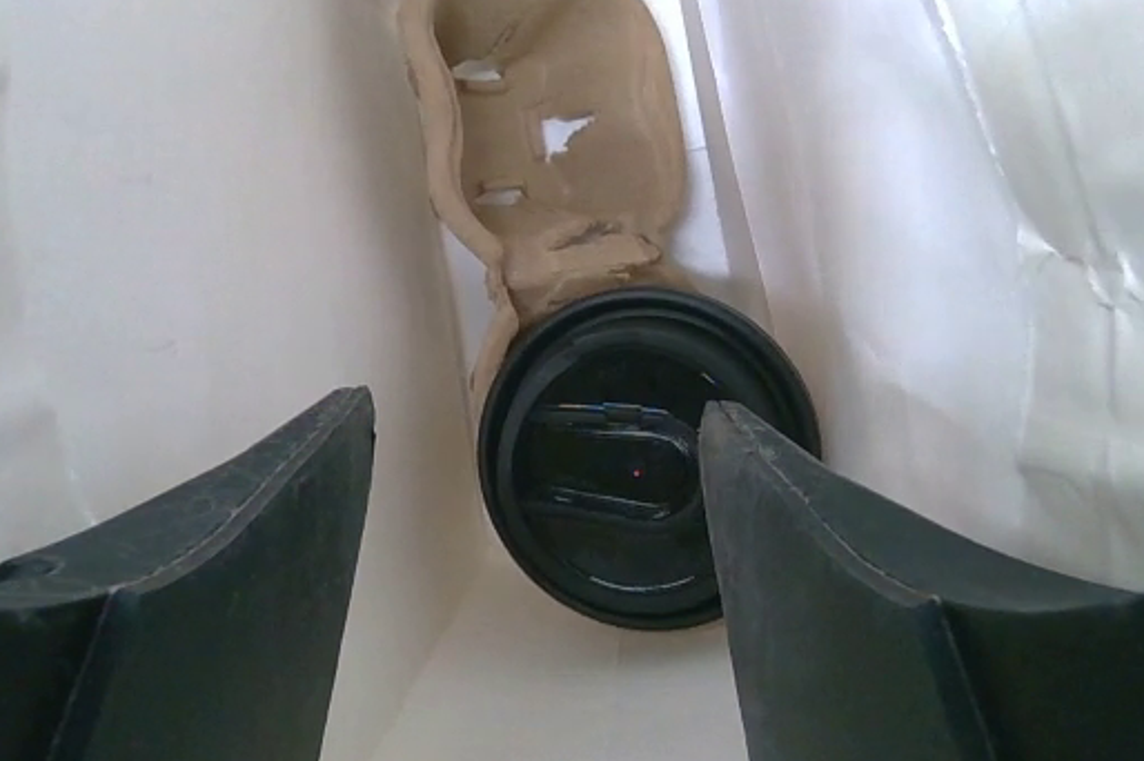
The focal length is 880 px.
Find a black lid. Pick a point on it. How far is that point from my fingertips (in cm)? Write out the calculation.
Where the fingertips would meet: at (532, 422), depth ≈ 14.9 cm
Black lid: at (586, 457), depth ≈ 21.9 cm
Forward = object depth - fingertip depth = 21.9 - 14.9 = 7.0 cm
Right of the fingertips ≈ 1.2 cm
Down from the fingertips ≈ 1.7 cm
Straight-line distance = √(forward² + right² + down²) = √(7.0² + 1.2² + 1.7²) = 7.3 cm
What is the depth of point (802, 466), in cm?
10.9
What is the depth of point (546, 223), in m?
0.288
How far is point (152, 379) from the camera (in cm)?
15.6
